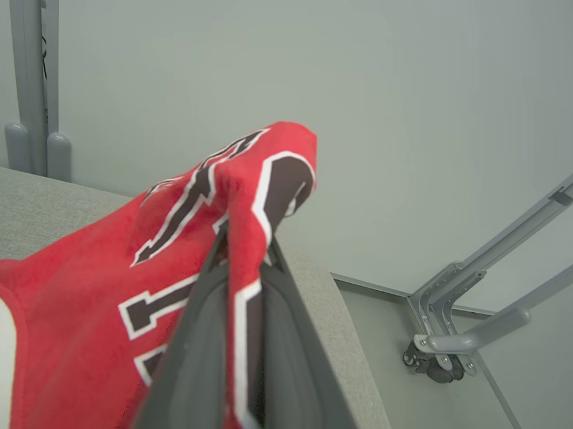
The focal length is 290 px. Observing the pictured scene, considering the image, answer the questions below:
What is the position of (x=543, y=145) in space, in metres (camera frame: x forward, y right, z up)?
(0.589, 0.481, 0.130)

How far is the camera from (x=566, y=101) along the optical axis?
53.2 centimetres

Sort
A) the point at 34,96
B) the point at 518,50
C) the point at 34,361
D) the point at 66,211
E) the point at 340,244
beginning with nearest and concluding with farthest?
1. the point at 34,361
2. the point at 66,211
3. the point at 34,96
4. the point at 518,50
5. the point at 340,244

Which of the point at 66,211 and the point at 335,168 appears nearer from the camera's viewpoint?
the point at 66,211

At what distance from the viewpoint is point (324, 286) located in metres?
0.337

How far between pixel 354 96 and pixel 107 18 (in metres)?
0.387

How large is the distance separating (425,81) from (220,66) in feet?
1.068

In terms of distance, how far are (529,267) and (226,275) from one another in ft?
3.231

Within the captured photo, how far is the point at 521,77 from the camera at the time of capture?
1.629 feet

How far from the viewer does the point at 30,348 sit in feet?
0.336

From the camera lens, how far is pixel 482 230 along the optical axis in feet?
2.404

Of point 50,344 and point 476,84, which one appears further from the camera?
point 476,84

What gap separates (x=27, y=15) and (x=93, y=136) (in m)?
0.191

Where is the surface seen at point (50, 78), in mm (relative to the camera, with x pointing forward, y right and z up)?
(400, -369, 215)

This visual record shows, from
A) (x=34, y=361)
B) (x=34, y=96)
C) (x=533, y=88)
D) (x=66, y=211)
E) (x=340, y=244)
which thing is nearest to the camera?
(x=34, y=361)

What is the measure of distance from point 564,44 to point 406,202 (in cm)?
34.3

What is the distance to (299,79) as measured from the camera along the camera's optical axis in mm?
459

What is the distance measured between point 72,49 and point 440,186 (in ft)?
2.291

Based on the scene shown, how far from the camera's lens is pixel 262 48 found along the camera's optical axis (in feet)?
1.383

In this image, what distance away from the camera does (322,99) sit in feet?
1.592

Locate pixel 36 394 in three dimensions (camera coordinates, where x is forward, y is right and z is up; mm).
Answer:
(93, -92, -67)

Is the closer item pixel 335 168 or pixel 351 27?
pixel 351 27

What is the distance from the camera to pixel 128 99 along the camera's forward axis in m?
0.439
